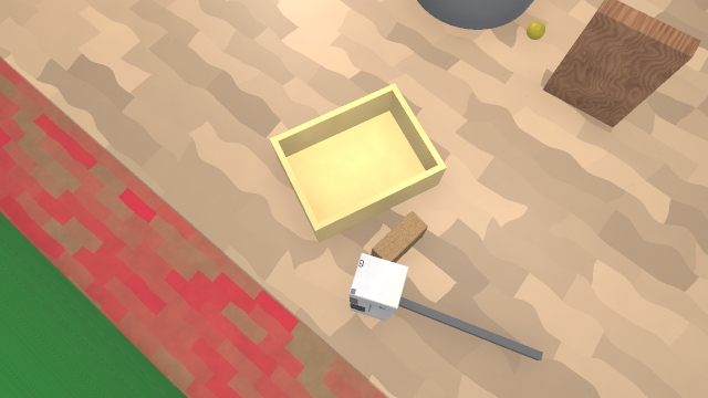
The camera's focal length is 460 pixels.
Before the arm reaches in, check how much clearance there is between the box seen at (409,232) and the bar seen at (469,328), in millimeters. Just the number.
37
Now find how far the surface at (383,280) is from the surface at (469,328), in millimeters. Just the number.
192
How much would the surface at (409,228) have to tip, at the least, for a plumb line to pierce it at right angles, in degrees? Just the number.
0
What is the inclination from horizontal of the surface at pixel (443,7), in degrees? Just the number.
81
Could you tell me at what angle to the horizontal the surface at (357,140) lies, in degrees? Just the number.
0
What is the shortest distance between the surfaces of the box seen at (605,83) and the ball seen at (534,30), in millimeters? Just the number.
63
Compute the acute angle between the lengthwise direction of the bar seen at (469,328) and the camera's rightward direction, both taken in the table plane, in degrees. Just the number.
21
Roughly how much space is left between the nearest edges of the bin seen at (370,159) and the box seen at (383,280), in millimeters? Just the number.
68
